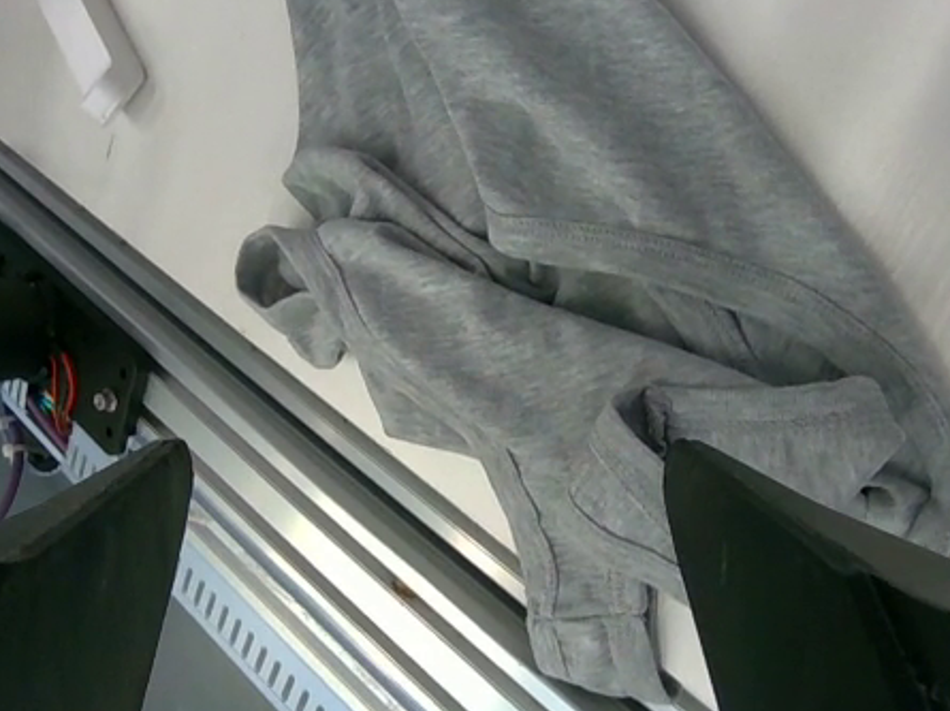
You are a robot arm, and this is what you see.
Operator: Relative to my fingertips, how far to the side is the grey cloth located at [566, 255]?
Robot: 0.045 meters to the right, roughly.
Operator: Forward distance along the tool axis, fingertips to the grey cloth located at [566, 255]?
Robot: 0.118 meters in the pointing direction.
